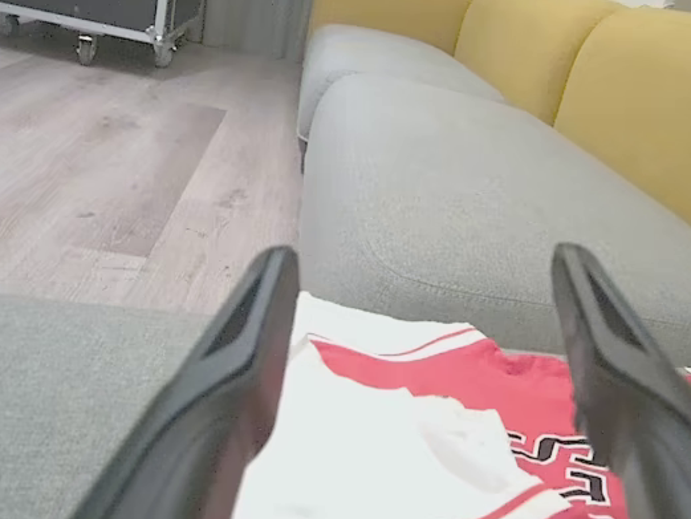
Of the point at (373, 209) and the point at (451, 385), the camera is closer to the point at (451, 385).
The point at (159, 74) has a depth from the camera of 100.7 in.
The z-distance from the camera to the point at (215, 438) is 2.9 in.
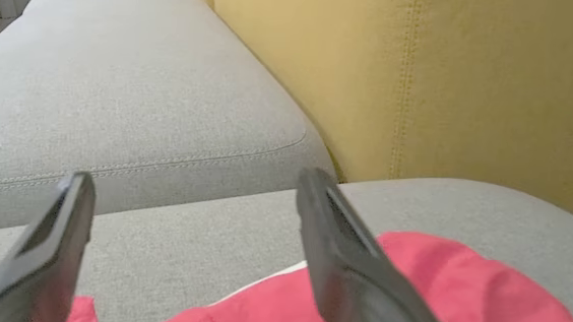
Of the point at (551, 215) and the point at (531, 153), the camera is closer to the point at (551, 215).
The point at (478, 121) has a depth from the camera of 20.8 in.
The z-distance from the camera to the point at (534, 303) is 9.0 in.
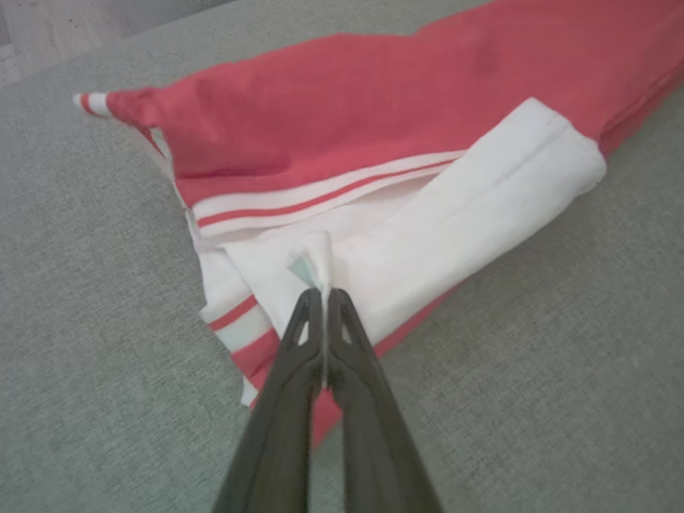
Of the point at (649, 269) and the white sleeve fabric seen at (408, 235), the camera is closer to the white sleeve fabric seen at (408, 235).
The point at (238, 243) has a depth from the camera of 5.1 in.
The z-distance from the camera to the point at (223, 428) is 4.7 in.
